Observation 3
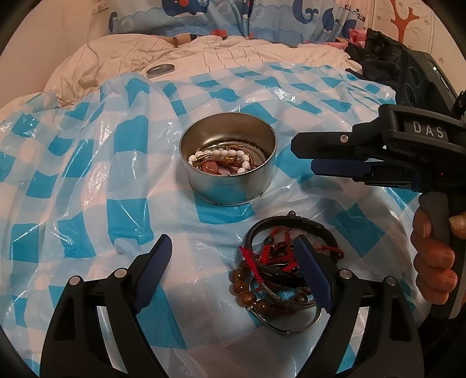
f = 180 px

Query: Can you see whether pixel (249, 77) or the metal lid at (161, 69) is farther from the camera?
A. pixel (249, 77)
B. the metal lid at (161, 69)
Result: B
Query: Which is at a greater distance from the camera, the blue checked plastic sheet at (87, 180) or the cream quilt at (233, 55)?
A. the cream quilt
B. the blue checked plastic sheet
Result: A
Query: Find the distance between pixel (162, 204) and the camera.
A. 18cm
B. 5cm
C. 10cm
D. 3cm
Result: A
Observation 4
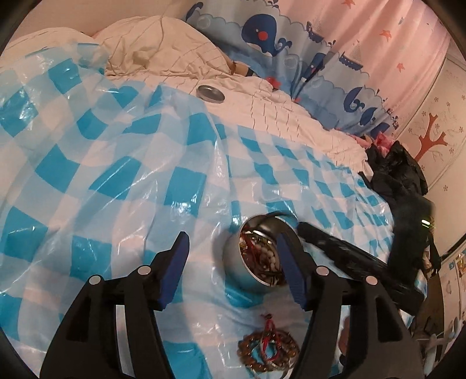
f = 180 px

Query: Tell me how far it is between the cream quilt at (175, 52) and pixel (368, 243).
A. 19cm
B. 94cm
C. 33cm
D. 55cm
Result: B
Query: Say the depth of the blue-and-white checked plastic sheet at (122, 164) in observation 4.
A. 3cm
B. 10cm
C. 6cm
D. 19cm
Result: D
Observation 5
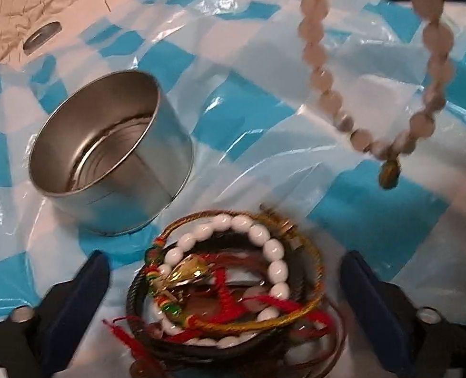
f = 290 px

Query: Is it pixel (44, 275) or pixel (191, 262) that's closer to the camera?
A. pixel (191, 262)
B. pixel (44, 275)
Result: A
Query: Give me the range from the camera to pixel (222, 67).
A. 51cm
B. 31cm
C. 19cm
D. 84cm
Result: C
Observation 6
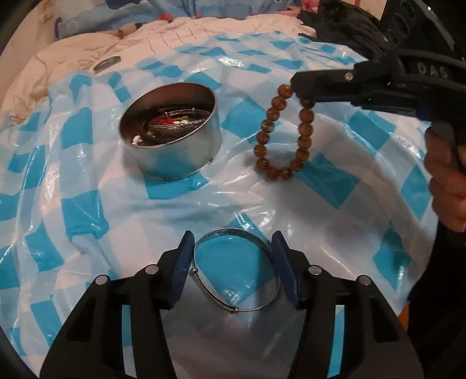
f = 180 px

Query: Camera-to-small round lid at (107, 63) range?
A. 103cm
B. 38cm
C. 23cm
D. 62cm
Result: B
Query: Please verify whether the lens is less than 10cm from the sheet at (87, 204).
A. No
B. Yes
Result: A
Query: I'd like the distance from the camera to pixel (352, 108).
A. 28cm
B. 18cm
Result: B
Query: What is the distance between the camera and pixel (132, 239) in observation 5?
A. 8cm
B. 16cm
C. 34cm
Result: B
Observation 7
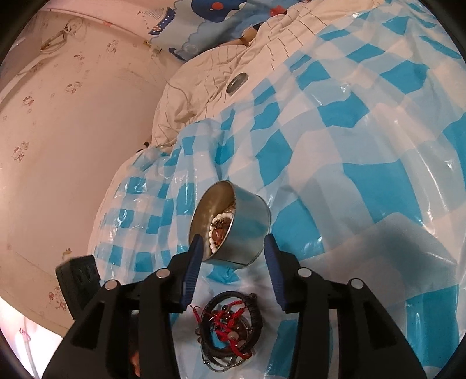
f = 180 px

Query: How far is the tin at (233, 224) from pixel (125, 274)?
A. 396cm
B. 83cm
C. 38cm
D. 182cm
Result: C
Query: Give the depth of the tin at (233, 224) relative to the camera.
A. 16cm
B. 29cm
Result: A
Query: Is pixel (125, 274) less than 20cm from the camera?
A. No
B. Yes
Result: A
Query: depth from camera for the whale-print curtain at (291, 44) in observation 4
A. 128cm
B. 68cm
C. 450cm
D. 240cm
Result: B
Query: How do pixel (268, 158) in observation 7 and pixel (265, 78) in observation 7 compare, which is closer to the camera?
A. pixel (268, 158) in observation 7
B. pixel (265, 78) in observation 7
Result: A
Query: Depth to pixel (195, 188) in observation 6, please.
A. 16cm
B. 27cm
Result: A
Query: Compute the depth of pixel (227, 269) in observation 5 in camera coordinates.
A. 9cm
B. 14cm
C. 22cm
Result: B
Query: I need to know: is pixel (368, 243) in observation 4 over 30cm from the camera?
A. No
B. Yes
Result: B
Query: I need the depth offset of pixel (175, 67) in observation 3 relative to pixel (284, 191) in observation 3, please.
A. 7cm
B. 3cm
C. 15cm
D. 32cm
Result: D
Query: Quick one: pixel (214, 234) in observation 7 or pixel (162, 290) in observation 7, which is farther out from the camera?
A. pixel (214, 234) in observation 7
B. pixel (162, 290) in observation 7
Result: A
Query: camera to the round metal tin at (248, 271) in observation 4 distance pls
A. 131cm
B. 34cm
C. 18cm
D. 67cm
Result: C
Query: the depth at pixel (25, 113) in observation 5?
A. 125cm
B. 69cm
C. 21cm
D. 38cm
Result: C
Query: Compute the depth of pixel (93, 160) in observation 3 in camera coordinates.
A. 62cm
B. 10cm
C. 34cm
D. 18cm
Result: D
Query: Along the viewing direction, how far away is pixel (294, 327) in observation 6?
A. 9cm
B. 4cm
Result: A
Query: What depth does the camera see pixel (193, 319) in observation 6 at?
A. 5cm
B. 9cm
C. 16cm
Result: B
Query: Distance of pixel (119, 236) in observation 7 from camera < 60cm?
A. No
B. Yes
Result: B
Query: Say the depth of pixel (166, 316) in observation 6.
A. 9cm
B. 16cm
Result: A
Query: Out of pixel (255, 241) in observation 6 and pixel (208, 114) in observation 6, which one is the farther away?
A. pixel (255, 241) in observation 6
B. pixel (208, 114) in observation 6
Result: B
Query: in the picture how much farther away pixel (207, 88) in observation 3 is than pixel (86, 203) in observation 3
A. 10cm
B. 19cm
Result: B
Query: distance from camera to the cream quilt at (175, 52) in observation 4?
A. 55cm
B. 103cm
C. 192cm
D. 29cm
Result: A
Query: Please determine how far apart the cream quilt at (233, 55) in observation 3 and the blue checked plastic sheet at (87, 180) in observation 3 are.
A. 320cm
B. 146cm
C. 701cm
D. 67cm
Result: D
